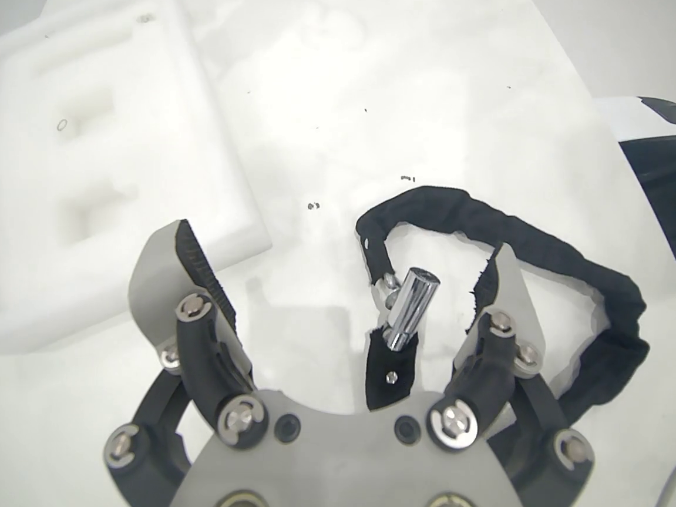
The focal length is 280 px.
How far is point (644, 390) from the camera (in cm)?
17.6
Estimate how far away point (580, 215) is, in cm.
22.4
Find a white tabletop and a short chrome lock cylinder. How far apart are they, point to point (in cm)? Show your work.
White tabletop: at (403, 64), depth ≈ 27.6 cm
Short chrome lock cylinder: at (410, 305), depth ≈ 15.3 cm
Difference in the image plane ≈ 20.8 cm
Depth difference = 27.6 - 15.3 = 12.3 cm
Distance = √(difference in the image plane² + depth difference²) = √(20.8² + 12.3²) = 24.2 cm
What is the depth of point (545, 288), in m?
0.203
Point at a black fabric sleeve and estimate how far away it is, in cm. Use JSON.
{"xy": [579, 260], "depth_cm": 19.3}
